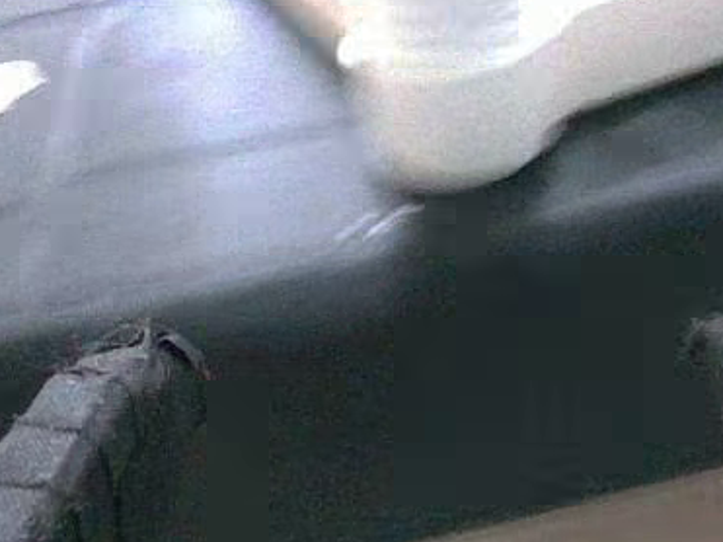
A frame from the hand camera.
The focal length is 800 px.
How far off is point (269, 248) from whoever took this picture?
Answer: Approx. 21.0 centimetres
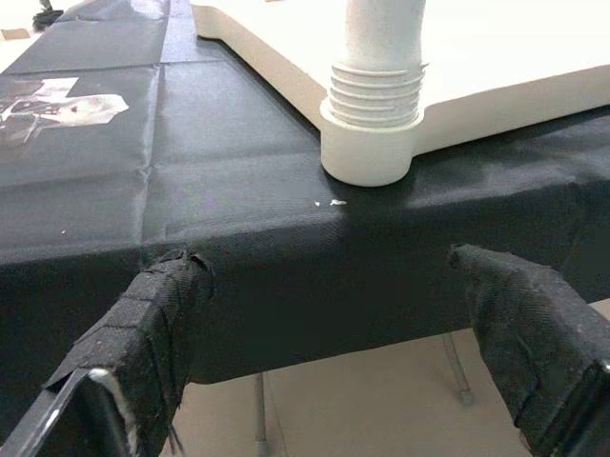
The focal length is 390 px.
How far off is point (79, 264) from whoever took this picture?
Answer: Approx. 16.2 centimetres
